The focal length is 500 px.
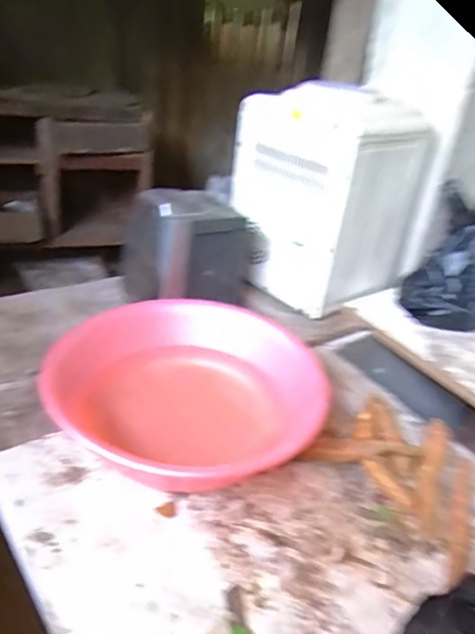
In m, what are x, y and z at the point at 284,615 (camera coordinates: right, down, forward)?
(0.054, 0.340, 0.566)

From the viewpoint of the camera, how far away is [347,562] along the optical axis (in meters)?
0.635

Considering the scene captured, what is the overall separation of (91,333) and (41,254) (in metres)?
1.544

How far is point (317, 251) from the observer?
1041 millimetres

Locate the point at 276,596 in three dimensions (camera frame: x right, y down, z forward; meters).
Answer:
(0.046, 0.328, 0.583)

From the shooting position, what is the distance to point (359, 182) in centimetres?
95.3

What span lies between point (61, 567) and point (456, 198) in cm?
107.3

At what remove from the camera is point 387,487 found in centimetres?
73.5

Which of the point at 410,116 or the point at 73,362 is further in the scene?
the point at 410,116

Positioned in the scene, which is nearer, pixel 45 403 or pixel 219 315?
pixel 45 403

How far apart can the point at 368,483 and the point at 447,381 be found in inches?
12.83

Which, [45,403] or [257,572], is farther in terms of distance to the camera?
[45,403]

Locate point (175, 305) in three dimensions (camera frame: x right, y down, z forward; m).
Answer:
(-0.112, -0.020, 0.900)

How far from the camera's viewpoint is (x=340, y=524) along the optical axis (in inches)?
26.89

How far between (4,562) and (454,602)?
101.8 centimetres

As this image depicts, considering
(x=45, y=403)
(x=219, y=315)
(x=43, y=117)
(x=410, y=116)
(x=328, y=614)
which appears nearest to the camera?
(x=328, y=614)

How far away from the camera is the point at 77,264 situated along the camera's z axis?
7.730 ft

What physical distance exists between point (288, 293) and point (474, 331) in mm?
416

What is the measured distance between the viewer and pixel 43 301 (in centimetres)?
108.3

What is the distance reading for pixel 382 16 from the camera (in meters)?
1.147

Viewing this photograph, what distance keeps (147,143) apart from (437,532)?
1.840 meters

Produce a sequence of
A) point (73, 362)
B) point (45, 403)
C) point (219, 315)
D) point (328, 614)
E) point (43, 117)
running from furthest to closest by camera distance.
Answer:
1. point (43, 117)
2. point (219, 315)
3. point (73, 362)
4. point (45, 403)
5. point (328, 614)

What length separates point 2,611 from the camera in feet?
3.634
